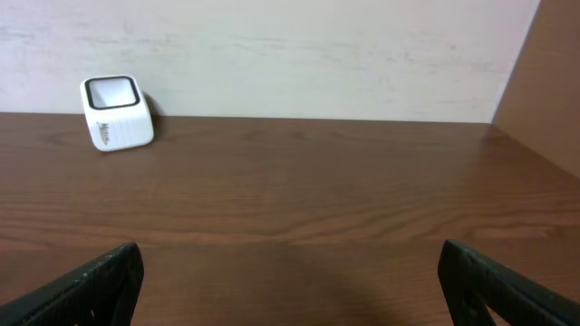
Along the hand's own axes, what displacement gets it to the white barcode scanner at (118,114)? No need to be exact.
left by 26 cm / down by 5 cm / forward by 36 cm
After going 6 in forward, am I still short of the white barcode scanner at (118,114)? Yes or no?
yes
